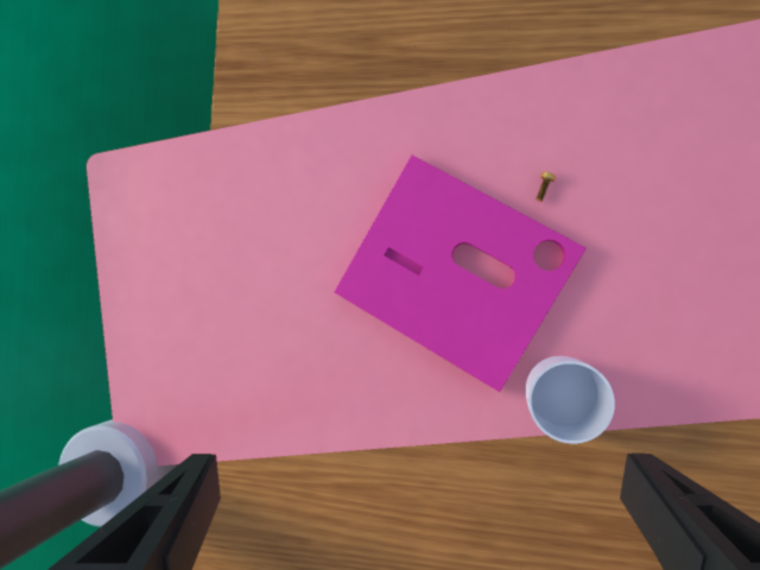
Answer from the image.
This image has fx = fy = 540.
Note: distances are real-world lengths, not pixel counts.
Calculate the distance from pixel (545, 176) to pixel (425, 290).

~5 inches.

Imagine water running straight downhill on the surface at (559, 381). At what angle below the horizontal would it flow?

~0°.

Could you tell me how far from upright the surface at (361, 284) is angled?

~90°.

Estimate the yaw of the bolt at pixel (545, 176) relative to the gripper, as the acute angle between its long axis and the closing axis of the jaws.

~69°.

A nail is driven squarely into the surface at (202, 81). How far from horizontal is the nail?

~0°.

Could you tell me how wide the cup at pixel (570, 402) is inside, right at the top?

~2 inches.

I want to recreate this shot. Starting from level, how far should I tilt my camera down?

~79°.

